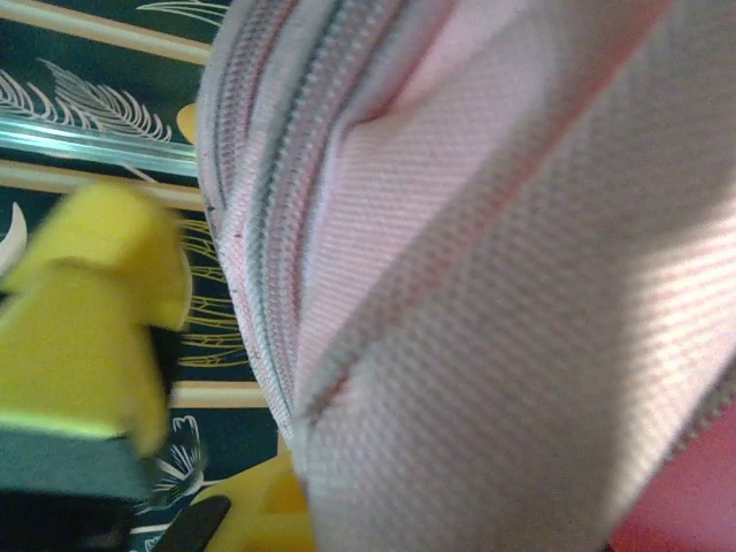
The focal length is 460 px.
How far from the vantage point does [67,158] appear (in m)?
0.774

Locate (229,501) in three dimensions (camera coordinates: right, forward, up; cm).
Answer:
(-1.9, 6.3, -3.1)

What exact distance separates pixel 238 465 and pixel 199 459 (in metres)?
0.063

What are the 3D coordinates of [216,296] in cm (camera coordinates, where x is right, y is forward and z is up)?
(-26.9, 81.0, -2.7)

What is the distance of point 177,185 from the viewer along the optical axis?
833 mm

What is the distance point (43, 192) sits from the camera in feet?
2.454

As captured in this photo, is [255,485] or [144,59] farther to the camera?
[144,59]

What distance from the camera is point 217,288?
81.4 centimetres

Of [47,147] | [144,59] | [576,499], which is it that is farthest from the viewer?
[47,147]

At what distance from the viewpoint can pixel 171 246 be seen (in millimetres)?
141

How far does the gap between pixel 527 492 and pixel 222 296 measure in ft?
2.643

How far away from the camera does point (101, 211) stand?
12.6cm

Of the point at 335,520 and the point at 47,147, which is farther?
the point at 47,147

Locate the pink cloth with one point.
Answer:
[460, 289]

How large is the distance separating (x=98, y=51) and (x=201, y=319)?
16.77 inches

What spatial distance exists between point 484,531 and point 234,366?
2.567ft

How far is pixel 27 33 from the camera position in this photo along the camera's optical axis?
22.74 inches

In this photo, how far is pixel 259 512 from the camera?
61 mm
